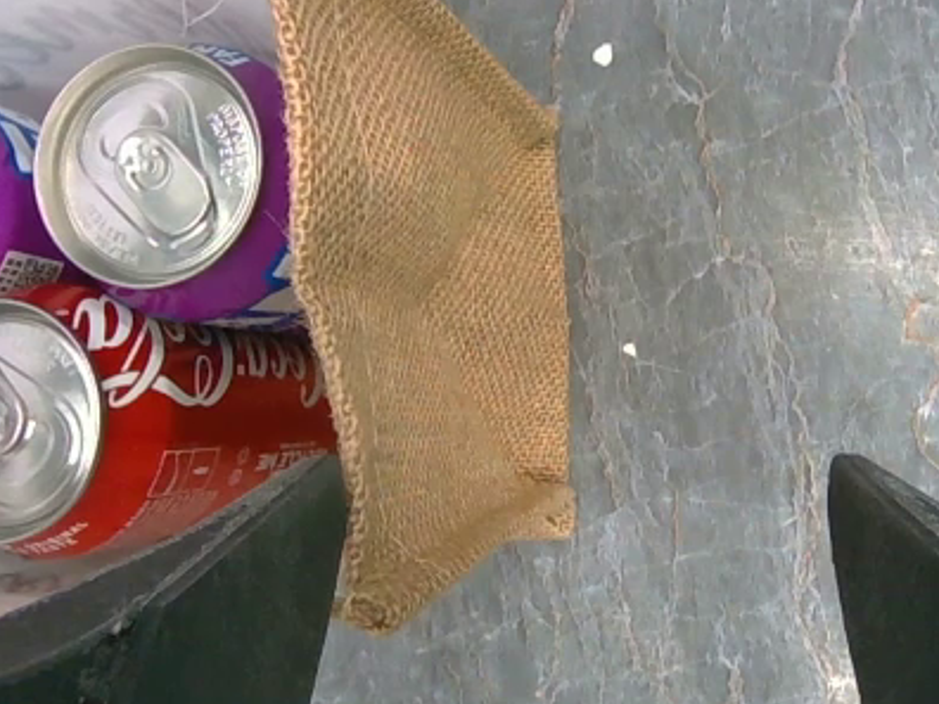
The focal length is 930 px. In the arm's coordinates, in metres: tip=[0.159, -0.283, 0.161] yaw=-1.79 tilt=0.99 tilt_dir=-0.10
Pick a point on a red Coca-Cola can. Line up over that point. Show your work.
Red Coca-Cola can: pixel (65, 425)
Spot straight below the gripper: (670, 459)
Offset right in the picture ≈ -0.120 m
Offset up in the picture ≈ 0.009 m
Picture right, in the arm's axes = (cos(yaw), sin(yaw)) = (cos(-1.79), sin(-1.79)) = (-0.217, -0.976)
Picture up, in the arm's axes = (-sin(yaw), cos(yaw)) = (0.976, -0.217)
Move = offset right × picture right + offset up × picture up = -0.120 × (-0.217, -0.976) + 0.009 × (0.976, -0.217) = (0.035, 0.115) m
New position = tip + move = (0.159, -0.283) + (0.035, 0.115) = (0.194, -0.168) m
Length of the move = √(0.035² + 0.115²) = 0.120 m
Lined up already (within 0.02 m)? 0.120 ≥ 0.02, so no
